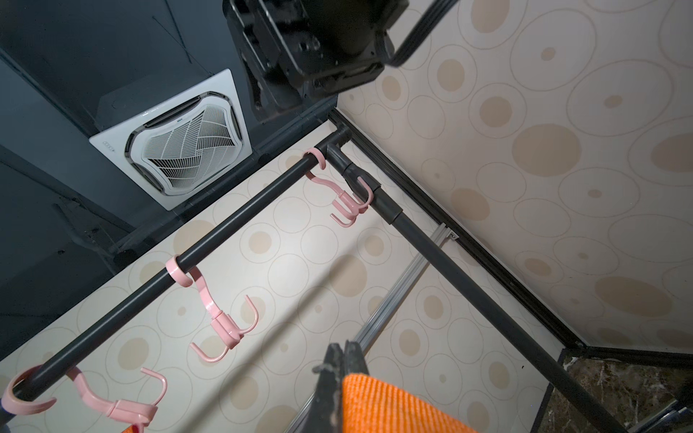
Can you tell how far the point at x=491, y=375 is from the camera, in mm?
629 mm
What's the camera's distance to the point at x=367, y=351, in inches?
23.5 in
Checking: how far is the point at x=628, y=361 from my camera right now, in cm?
52.0 cm
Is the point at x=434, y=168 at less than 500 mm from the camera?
no
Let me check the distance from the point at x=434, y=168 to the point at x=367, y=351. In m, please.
0.482 m
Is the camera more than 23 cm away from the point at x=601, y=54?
yes
